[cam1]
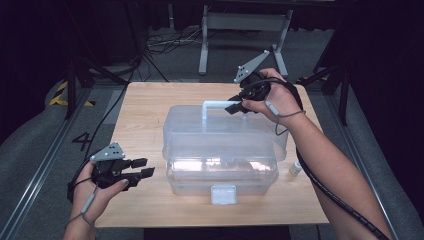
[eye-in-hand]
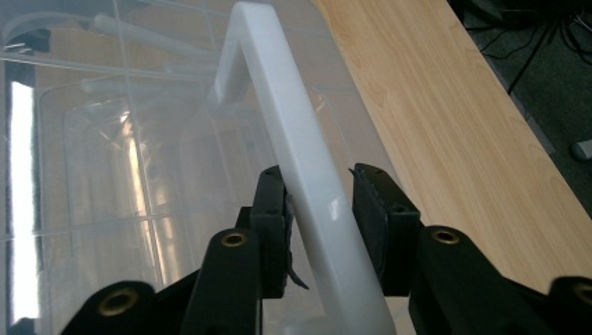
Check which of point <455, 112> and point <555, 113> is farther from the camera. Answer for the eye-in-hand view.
point <555, 113>
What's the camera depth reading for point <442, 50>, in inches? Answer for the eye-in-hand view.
17.4 inches
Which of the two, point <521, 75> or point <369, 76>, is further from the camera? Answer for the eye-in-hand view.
point <521, 75>
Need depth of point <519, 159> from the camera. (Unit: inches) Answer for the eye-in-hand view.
15.2 inches
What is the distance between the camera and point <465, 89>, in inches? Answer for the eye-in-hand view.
16.5 inches
